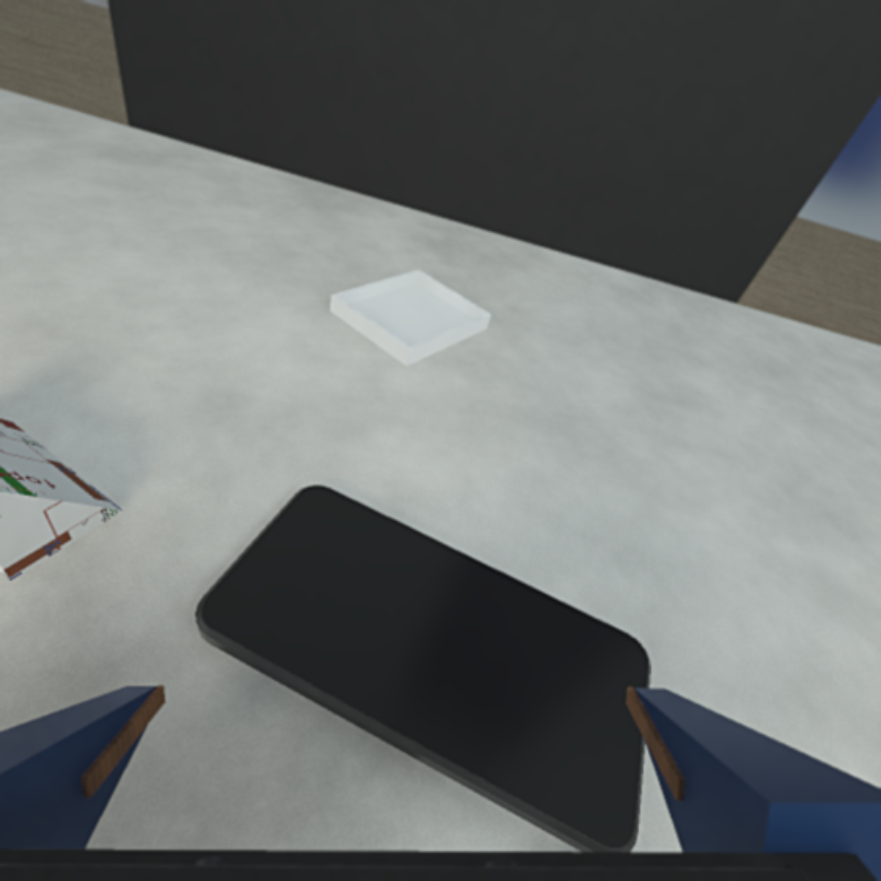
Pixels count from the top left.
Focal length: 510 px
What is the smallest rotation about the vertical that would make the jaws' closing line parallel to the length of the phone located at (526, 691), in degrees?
22

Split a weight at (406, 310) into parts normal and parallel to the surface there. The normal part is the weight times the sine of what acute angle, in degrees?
90

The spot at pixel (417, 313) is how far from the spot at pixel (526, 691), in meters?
0.235

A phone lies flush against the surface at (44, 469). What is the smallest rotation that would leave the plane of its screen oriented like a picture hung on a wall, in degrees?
38

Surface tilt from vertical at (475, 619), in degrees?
90

